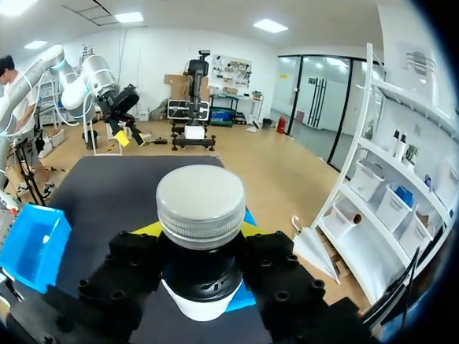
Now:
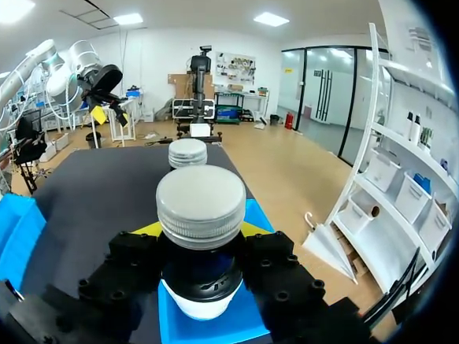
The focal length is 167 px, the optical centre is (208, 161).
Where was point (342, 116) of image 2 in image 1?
[333, 124]
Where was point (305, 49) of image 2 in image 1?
[301, 56]
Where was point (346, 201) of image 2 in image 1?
[331, 208]
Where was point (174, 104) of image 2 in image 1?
[169, 104]
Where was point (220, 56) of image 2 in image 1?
[217, 59]
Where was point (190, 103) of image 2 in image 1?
[185, 104]
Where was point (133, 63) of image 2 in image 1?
[131, 61]
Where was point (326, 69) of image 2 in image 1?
[321, 78]
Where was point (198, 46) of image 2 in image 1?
[196, 49]
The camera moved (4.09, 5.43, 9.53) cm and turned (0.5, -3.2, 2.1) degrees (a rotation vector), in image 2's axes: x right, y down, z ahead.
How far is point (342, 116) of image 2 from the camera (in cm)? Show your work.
Match in image 1: (333, 124)
Lens distortion: too large to triangulate
Depth ≈ 241.0 cm
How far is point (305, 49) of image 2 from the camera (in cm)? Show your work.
Match in image 1: (301, 56)
Lens distortion: too large to triangulate
Depth ≈ 295.3 cm
